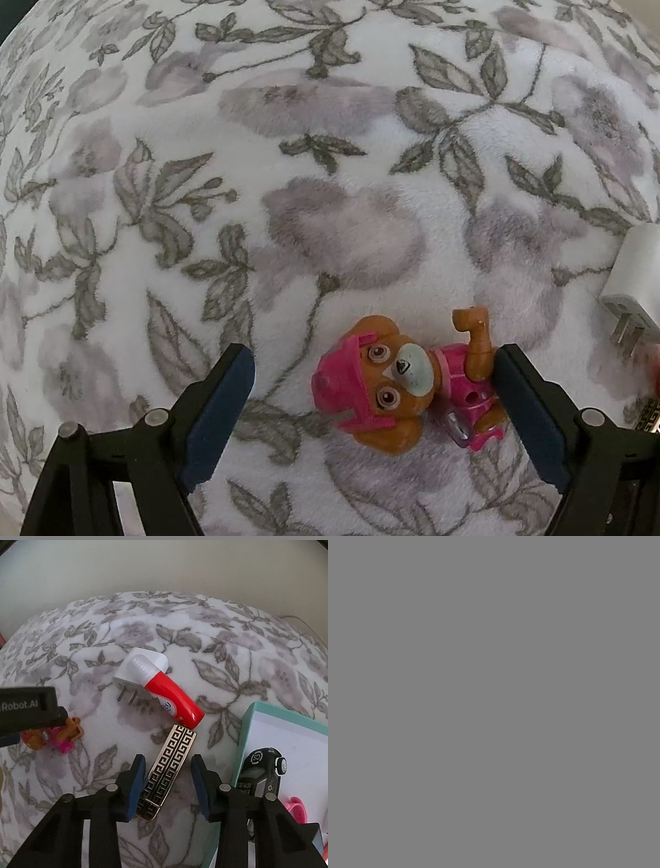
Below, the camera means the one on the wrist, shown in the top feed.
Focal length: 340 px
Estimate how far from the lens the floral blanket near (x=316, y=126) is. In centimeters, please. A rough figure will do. 14 cm
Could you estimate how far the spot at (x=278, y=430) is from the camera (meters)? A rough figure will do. 0.13 m
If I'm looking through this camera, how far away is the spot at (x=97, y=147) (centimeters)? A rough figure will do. 16 cm
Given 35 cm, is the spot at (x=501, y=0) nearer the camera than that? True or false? true
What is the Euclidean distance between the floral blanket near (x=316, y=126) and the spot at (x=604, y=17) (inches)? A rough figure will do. 10 in
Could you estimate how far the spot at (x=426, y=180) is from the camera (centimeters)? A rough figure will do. 14 cm
